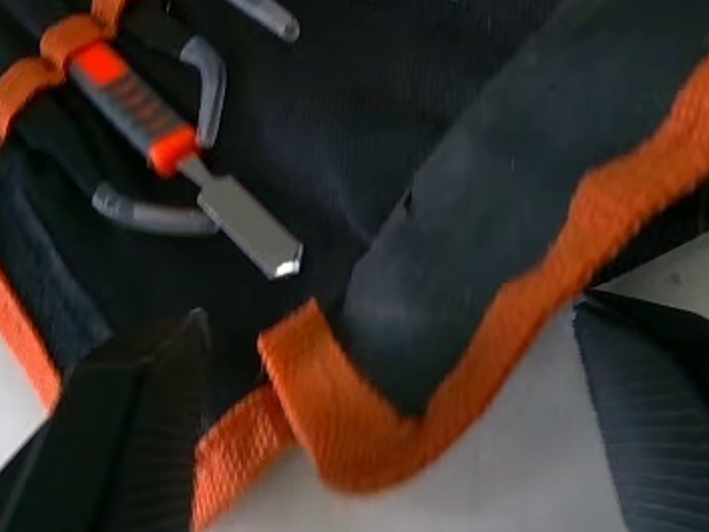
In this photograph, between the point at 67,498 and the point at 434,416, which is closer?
the point at 67,498

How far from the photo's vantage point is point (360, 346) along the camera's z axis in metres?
0.113

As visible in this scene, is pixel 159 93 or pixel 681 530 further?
pixel 159 93

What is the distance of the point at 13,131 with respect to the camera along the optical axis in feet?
0.541

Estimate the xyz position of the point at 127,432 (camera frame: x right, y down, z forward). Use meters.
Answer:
(-0.019, 0.014, 0.067)

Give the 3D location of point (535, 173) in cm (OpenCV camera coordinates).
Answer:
(2.3, -1.2, 10.1)

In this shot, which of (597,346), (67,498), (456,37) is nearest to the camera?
(67,498)

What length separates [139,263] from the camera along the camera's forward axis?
0.134 meters

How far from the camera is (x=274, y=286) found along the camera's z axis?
0.121 metres

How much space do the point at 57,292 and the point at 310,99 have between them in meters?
0.058

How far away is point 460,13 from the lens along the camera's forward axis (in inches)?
5.51

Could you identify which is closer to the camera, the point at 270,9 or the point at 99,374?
the point at 99,374

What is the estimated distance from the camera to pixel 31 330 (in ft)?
0.452

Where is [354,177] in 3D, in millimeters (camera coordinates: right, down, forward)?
(0, -15, 138)

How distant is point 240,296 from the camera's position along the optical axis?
0.404 ft

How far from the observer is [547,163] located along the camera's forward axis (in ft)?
0.328

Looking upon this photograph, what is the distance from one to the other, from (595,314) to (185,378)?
0.149 feet

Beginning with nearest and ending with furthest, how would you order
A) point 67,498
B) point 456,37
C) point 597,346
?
point 67,498 → point 597,346 → point 456,37

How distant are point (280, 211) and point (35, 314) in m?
0.049

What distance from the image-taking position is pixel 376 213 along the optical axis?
0.134m

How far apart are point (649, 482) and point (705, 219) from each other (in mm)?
42

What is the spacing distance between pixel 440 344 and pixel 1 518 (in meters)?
0.061

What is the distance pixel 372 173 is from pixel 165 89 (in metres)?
0.053
